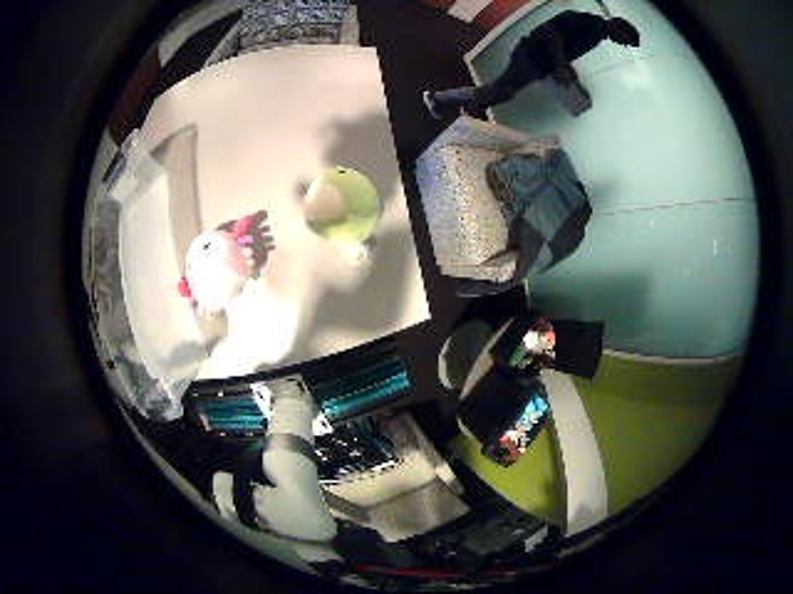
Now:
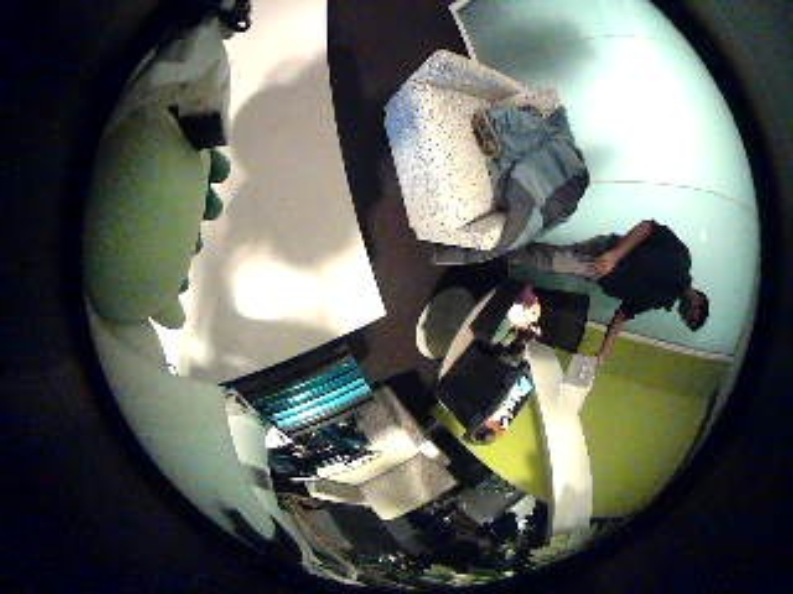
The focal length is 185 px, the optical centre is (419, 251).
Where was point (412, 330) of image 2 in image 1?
[435, 360]
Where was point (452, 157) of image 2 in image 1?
[471, 205]
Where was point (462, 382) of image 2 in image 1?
[482, 401]
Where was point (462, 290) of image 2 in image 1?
[481, 323]
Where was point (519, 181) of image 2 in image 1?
[529, 221]
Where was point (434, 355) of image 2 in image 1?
[454, 384]
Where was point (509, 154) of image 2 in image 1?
[519, 198]
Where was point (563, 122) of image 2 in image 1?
[565, 164]
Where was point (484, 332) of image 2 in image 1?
[502, 356]
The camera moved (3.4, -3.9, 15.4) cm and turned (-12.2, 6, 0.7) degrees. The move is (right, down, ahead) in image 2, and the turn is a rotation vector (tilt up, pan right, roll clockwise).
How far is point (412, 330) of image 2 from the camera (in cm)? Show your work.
In image 1: (435, 360)
Lens distortion: too large to triangulate
Estimated depth ≈ 128.2 cm
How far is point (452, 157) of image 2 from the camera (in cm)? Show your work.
In image 1: (471, 205)
Lens distortion: small
With the camera's turn undone = (471, 205) rotated by (12.2, -6, -0.7) degrees = (453, 161)
Parallax in y = 161 − 157 = 4 px, too small to triangulate
Estimated depth ≈ 72.2 cm
